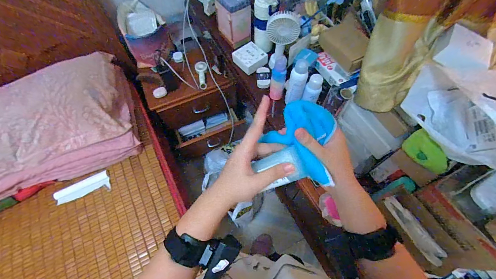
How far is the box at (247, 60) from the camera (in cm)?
83.6
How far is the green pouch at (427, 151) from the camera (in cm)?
56.3
